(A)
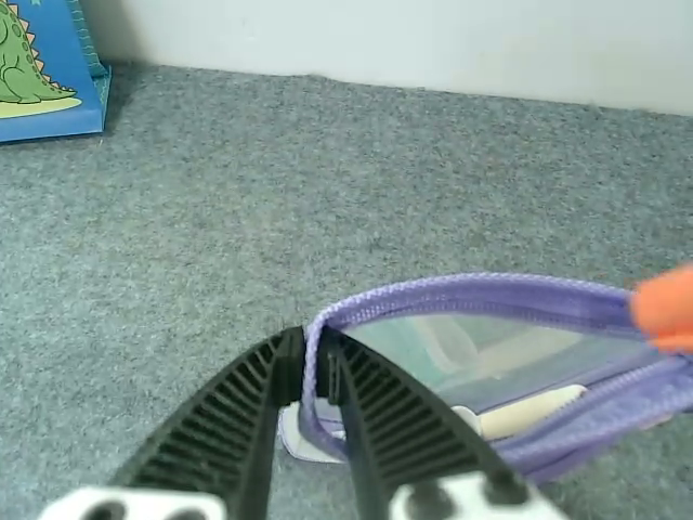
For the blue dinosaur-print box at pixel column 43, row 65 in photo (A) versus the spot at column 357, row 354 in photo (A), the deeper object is the blue dinosaur-print box at pixel column 43, row 65 in photo (A).
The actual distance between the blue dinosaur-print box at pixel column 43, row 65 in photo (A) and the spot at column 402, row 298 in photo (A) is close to 43.8cm.
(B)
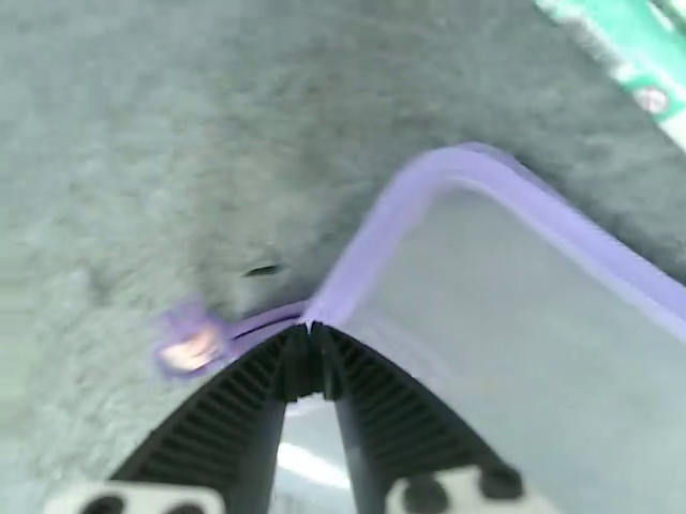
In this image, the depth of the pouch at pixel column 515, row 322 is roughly 17.4cm.
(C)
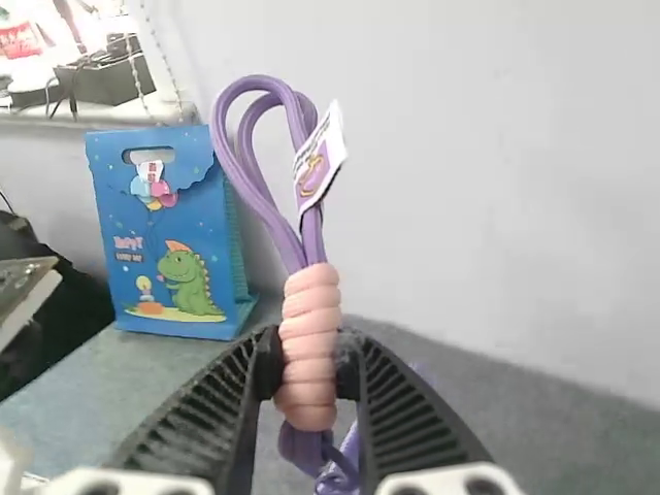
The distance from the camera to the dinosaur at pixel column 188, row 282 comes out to 58.4cm.
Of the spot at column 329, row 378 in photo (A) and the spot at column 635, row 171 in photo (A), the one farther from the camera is the spot at column 635, row 171 in photo (A).
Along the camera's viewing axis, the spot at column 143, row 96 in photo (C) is 61.6cm out.
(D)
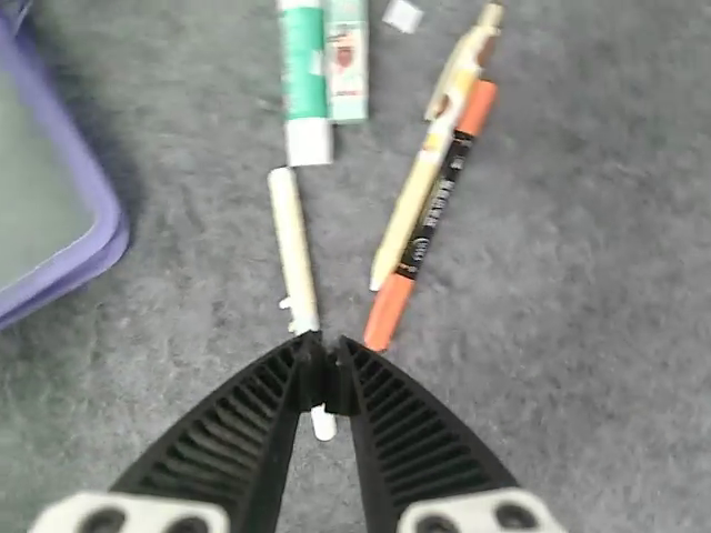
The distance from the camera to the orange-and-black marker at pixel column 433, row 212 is 24.4cm.
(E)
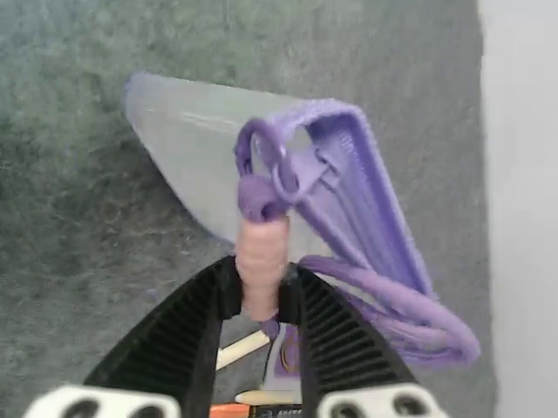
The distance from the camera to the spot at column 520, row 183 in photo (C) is 40.9cm.
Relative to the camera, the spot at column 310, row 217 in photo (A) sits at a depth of 40.0cm.
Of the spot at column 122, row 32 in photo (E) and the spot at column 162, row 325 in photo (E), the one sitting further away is the spot at column 122, row 32 in photo (E).
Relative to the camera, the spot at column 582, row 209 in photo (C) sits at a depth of 39.7cm.
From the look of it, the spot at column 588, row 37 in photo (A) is 45.4cm from the camera.
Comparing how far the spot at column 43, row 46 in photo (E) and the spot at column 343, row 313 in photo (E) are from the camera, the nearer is the spot at column 343, row 313 in photo (E).
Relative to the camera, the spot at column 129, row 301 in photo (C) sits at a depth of 63.4cm.
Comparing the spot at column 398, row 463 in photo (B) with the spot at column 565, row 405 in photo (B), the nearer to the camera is the spot at column 398, row 463 in photo (B).
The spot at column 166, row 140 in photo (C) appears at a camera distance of 54.0cm.
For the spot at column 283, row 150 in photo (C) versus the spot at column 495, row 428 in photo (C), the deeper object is the spot at column 283, row 150 in photo (C).
